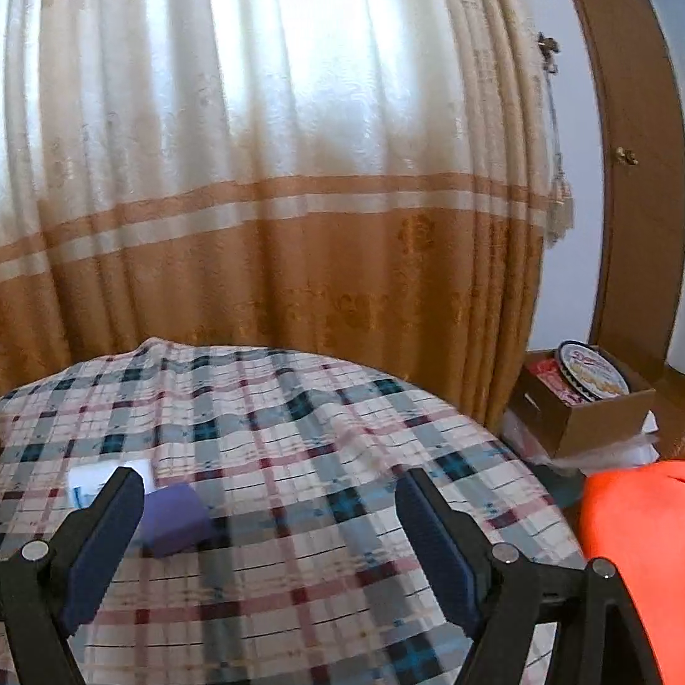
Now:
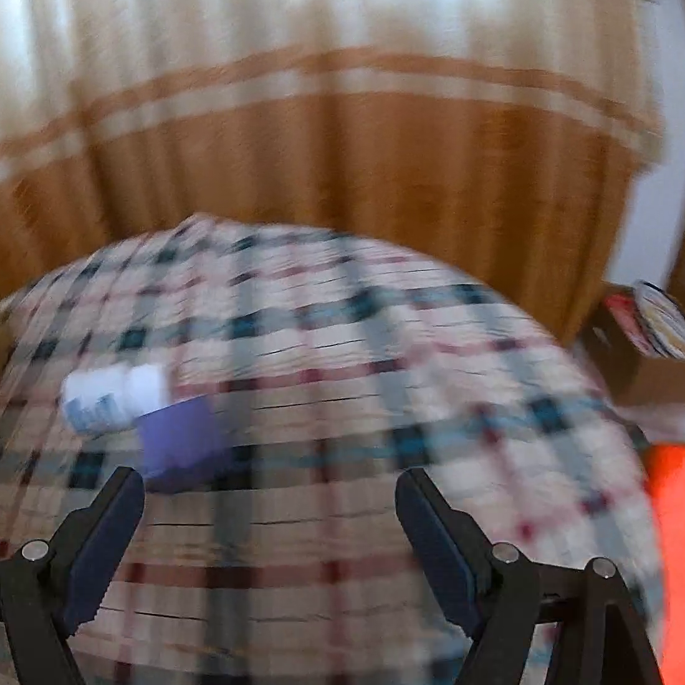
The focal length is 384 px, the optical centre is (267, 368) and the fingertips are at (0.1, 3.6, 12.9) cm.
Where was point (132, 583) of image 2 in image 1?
[141, 624]
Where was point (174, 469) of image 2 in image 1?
[165, 536]
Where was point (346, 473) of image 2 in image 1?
[301, 528]
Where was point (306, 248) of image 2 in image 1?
[249, 364]
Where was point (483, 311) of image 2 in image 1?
[397, 398]
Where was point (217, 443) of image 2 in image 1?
[198, 516]
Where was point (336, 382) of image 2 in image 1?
[285, 466]
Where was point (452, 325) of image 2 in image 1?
[372, 412]
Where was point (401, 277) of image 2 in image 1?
[330, 381]
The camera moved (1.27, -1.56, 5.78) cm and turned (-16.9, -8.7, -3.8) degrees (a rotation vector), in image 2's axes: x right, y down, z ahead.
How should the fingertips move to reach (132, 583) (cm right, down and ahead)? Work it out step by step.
Match in image 1: (141, 624)
Lens distortion: too large to triangulate
Depth ≈ 13.5 cm
Right of the camera ≈ -5.6 cm
Down from the camera ≈ 9.0 cm
Offset = (right, down, depth) - fingertips = (-5.6, 9.0, 13.5) - (0.1, 3.6, 12.9) = (-5.7, 5.4, 0.6) cm
If I closed now, would that point be between the fingertips? no
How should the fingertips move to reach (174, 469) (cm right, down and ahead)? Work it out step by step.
Match in image 1: (165, 536)
Lens distortion: too large to triangulate
Depth ≈ 15.7 cm
Right of the camera ≈ -4.0 cm
Down from the camera ≈ 4.3 cm
Offset = (right, down, depth) - fingertips = (-4.0, 4.3, 15.7) - (0.1, 3.6, 12.9) = (-4.1, 0.7, 2.8) cm
If I closed now, would that point be between the fingertips? no
